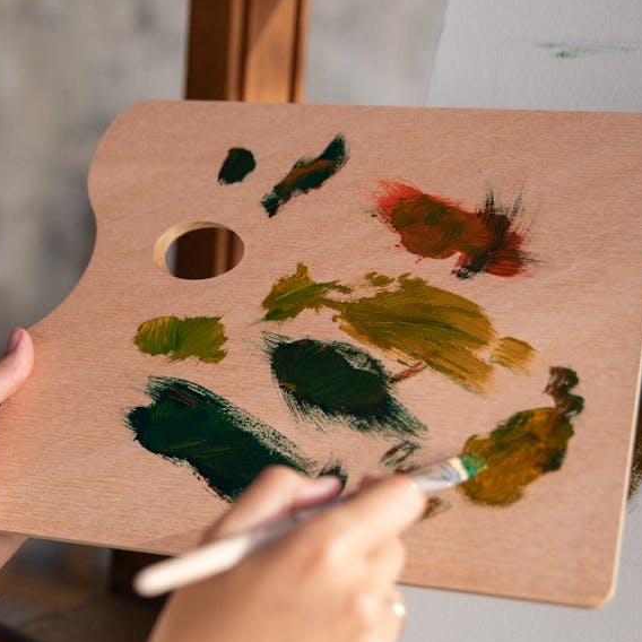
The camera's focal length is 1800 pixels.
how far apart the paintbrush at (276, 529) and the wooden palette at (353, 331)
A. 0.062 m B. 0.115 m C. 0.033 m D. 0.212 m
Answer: D. 0.212 m
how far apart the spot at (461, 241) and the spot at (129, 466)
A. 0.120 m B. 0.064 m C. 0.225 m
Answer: C. 0.225 m
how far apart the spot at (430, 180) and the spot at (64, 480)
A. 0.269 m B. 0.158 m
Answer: A. 0.269 m
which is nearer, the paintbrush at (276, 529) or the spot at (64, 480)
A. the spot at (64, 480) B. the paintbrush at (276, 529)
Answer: B. the paintbrush at (276, 529)
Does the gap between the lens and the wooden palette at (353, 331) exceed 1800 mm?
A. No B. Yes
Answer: A. No
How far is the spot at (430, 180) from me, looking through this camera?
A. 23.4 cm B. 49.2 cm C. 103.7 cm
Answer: C. 103.7 cm
